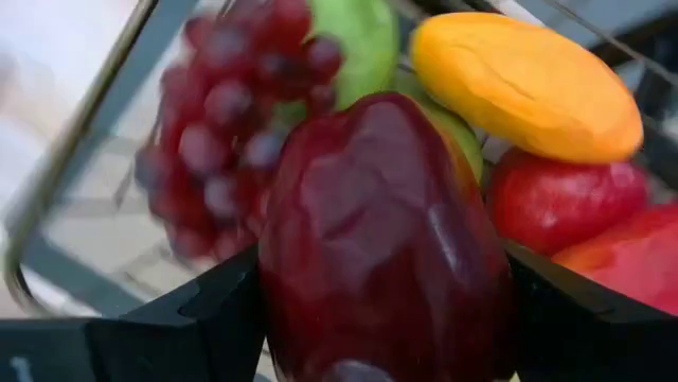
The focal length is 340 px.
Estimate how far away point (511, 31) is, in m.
0.152
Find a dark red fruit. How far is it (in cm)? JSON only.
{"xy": [377, 233], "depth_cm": 7.1}
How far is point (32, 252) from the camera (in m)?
0.245
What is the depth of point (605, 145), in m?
0.156
